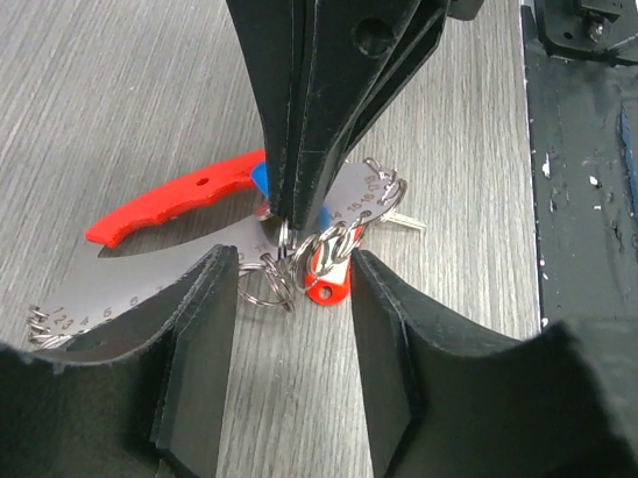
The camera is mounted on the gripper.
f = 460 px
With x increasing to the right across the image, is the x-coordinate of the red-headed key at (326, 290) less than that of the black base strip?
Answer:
yes
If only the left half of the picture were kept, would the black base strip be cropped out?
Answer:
yes
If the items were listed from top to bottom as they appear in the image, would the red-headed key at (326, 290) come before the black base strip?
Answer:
no
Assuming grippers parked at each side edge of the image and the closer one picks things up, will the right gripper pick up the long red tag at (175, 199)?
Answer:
no
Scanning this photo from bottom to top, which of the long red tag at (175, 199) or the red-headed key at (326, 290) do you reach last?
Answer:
the long red tag
